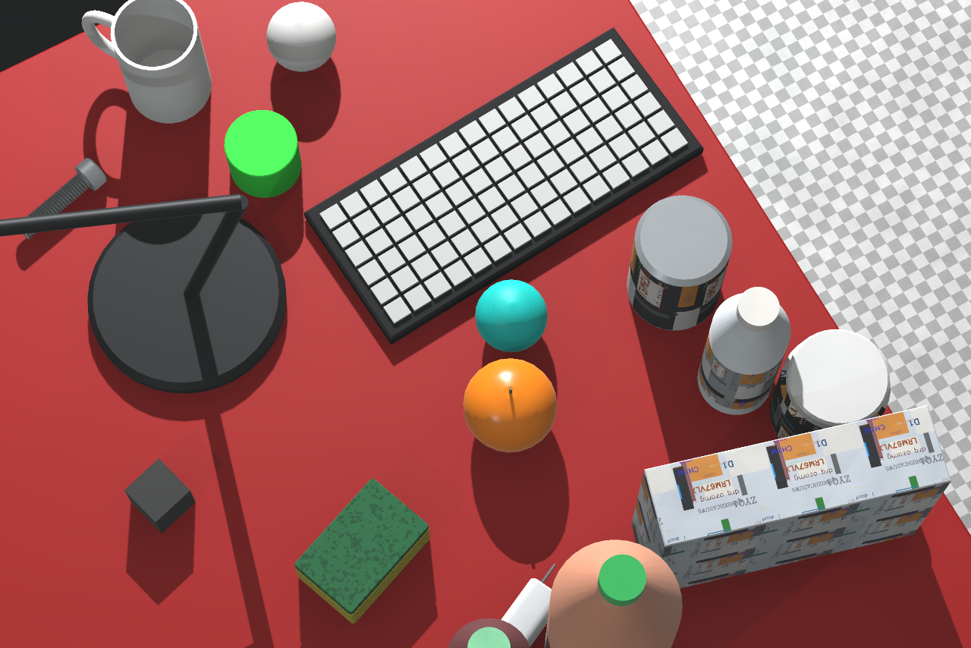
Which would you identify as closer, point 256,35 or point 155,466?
point 155,466

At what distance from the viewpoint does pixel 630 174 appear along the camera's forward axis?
190.3 cm

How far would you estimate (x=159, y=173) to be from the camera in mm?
1918

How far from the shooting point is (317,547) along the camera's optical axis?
1776 millimetres

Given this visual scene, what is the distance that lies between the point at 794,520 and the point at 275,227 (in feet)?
1.64

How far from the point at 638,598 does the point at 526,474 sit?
347mm

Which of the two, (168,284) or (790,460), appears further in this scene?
(168,284)

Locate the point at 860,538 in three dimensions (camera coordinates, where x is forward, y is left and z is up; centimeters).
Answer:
(178.5, -28.4, -16.2)

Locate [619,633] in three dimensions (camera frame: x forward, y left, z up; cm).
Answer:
(152.5, -8.7, -20.0)

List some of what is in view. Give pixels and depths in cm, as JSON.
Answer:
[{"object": "sponge", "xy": [362, 551], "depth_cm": 177.5}]

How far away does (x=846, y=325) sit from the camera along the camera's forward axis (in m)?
2.69

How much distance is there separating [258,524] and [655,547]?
0.32 meters

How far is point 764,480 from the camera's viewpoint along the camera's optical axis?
167.1cm

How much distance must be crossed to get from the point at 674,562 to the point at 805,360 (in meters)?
0.19

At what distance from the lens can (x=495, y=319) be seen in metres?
1.82

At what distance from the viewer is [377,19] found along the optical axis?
6.443ft

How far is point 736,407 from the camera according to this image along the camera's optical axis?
72.18 inches

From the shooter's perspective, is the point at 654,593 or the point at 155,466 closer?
the point at 654,593
